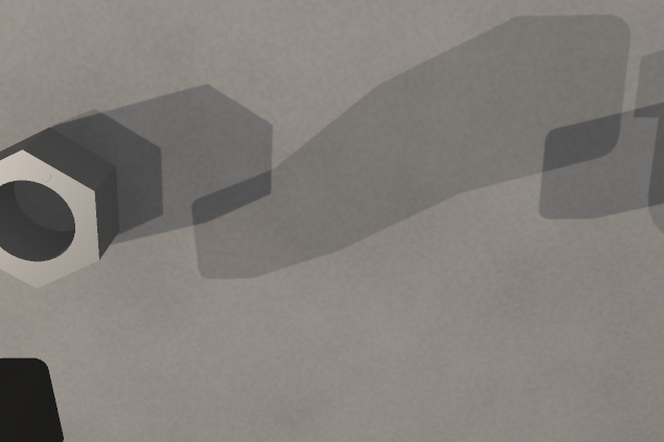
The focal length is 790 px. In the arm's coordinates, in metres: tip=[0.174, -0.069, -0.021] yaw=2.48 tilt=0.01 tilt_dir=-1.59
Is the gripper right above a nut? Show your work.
Nut: pixel (25, 238)
Where the gripper would land: (379, 279)
Gap right in the image ≈ -0.054 m
Gap up in the image ≈ 0.011 m
Image right, in the arm's axes = (cos(yaw), sin(yaw)) = (cos(2.48), sin(2.48)) = (-0.789, 0.614)
Image up, in the arm's axes = (-sin(yaw), cos(yaw)) = (-0.614, -0.789)
Move = gap right * image right + gap up * image up = -0.054 * (-0.789, 0.614) + 0.011 * (-0.614, -0.789) = (0.036, -0.042) m
Target = tip + move = (0.174, -0.069) + (0.036, -0.042) = (0.210, -0.111) m
Distance to move = sqrt(0.036^2 + (-0.042)^2) = 0.055 m
Lined up (within 0.02 m)? 0.055 >= 0.02, so no
